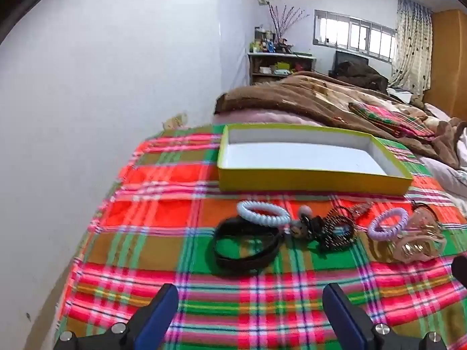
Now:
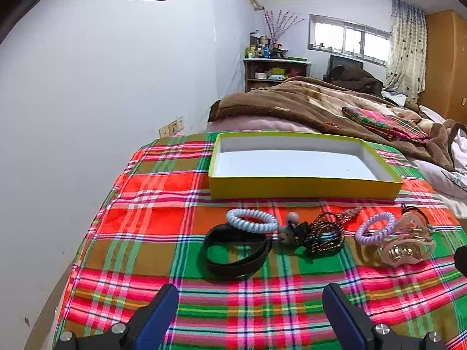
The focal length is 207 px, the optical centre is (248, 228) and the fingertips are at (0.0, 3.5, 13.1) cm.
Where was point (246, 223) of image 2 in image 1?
[257, 215]
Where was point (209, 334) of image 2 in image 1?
[220, 332]
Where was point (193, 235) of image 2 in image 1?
[201, 228]
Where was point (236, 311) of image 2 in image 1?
[247, 308]
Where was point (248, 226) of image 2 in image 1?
[260, 219]
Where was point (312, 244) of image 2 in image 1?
[326, 238]
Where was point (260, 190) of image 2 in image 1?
[270, 183]
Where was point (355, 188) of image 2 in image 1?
[366, 183]
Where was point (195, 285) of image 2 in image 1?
[204, 281]
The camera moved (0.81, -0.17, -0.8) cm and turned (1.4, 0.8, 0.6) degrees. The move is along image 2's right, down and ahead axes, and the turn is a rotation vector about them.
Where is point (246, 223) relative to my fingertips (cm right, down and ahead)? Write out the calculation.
In image 1: (257, 215)
Lens distortion: small
Corrected for the turn = (257, 215) rotated by (-1.4, -0.8, -0.6) degrees = (254, 220)
Parallax in x = 254 - 246 = 8 px, too small to triangulate
Depth by eye ~ 19.2 cm
Right of the camera = (x - centre x) * depth / focal length = (246 - 248) * 19.2 / 207 = -0.2 cm
Down from the camera = (y - centre y) * depth / focal length = (223 - 228) * 19.2 / 207 = -0.5 cm
Offset = (right, down, depth) - fingertips = (-0.2, -0.5, 19.2) - (0.0, 3.5, 13.1) = (-0.2, -4.0, 6.1) cm
Between the fingers? no
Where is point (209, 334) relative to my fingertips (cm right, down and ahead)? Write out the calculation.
In image 1: (220, 332)
Lens distortion: too large to triangulate
Depth by eye ~ 14.5 cm
Right of the camera ~ -3.1 cm
Down from the camera ~ 8.3 cm
Offset = (right, down, depth) - fingertips = (-3.1, 8.3, 14.5) - (0.0, 3.5, 13.1) = (-3.1, 4.8, 1.4) cm
Between the fingers? no
